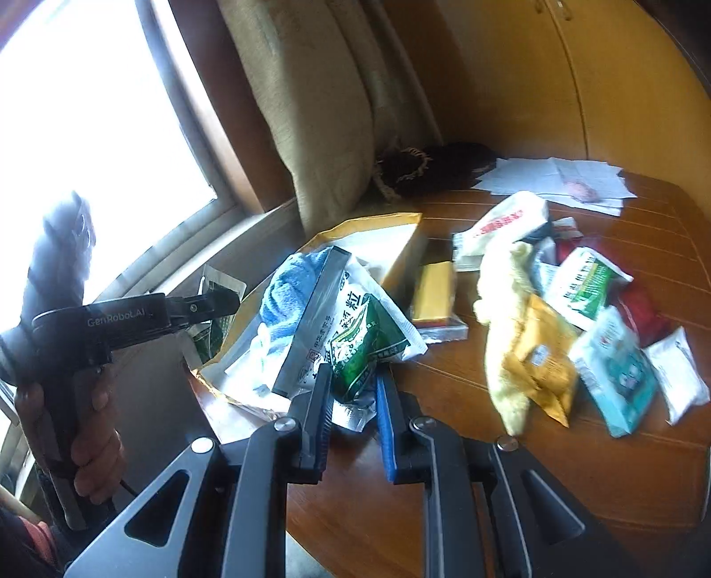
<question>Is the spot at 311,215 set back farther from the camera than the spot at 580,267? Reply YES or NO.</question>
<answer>YES.</answer>
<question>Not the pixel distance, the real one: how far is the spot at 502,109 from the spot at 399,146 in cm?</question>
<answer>28.8 cm.</answer>
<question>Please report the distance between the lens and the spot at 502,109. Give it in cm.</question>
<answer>46.9 cm.</answer>
